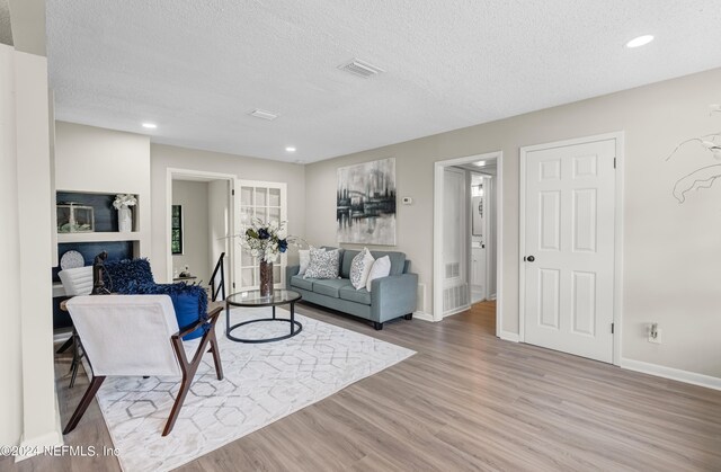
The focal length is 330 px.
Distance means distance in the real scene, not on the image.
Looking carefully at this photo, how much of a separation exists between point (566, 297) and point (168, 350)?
11.4 ft

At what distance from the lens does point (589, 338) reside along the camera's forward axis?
3162mm

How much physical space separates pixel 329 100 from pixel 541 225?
97.8 inches

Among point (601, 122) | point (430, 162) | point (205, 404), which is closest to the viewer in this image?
point (205, 404)

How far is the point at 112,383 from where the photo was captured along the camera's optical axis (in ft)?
8.82

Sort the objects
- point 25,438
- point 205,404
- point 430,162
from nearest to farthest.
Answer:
1. point 25,438
2. point 205,404
3. point 430,162

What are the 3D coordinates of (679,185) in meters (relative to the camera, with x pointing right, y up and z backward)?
(2.57, 0.41, -2.69)

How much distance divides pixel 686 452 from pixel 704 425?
0.42 m

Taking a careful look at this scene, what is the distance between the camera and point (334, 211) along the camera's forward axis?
231 inches

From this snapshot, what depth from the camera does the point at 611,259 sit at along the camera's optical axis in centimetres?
301

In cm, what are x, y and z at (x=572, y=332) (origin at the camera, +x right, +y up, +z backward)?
(207, -95, -326)

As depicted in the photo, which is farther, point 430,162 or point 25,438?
point 430,162

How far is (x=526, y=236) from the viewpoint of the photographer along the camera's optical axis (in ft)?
11.7

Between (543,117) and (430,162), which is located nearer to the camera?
(543,117)

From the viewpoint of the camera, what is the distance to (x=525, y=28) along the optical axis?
2.02m

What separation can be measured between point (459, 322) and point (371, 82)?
3.16 metres

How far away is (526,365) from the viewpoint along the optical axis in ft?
9.96

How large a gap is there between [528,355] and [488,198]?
3.21 meters

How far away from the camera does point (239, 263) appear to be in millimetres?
5617

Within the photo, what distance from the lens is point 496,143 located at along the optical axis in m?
3.79

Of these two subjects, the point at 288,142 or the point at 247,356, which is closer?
the point at 247,356

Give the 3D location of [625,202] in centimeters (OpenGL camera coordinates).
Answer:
(232, 30, -293)

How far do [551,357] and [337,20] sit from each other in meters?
3.37
